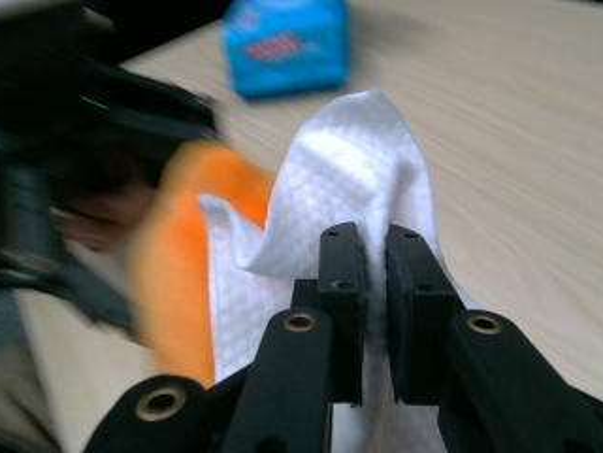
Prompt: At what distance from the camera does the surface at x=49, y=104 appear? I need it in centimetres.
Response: 18 centimetres

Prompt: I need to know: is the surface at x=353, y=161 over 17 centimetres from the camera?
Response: no

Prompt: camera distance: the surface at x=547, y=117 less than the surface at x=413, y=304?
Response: no

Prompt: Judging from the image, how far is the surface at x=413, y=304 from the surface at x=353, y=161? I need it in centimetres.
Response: 7 centimetres

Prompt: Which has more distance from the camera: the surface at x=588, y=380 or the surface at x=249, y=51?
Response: the surface at x=249, y=51

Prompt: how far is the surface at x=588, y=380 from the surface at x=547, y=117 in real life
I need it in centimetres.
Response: 21 centimetres

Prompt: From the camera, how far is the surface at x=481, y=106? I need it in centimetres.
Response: 34 centimetres

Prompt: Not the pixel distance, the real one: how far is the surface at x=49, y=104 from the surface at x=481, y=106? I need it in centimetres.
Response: 31 centimetres

